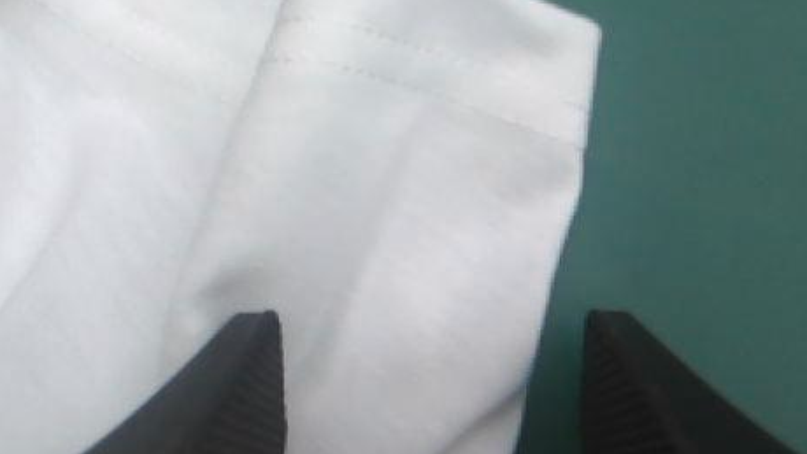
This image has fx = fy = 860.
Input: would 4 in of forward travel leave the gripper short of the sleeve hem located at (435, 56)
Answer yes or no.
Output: No.
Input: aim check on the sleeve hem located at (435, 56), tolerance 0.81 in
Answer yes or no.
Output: No.
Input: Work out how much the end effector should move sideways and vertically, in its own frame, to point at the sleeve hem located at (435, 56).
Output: Right: 0.1 in, up: 1.4 in.
